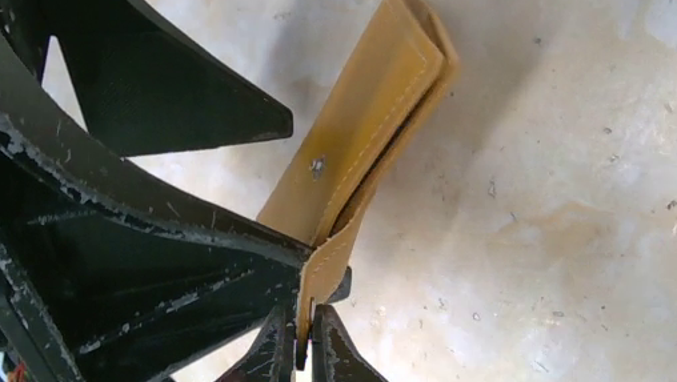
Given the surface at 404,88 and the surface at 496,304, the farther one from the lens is the surface at 496,304.
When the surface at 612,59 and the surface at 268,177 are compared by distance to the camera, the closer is the surface at 612,59.
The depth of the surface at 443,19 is 20.5 centimetres.
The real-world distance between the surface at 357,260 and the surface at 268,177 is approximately 5.7 centimetres.
